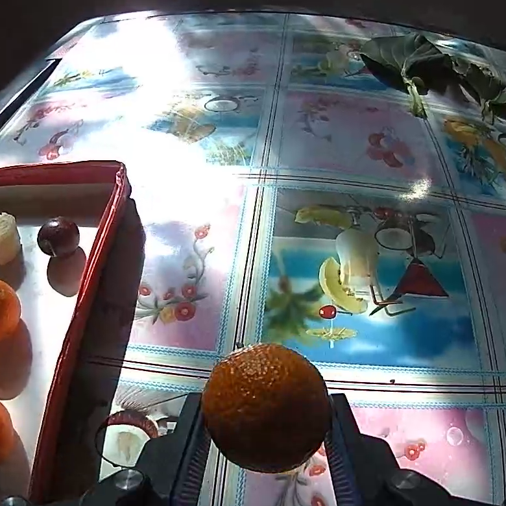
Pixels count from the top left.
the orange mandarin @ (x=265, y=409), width 1.4 in
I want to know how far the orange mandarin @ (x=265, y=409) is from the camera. 4.0 in
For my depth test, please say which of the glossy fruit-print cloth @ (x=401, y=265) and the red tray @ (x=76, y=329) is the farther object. the glossy fruit-print cloth
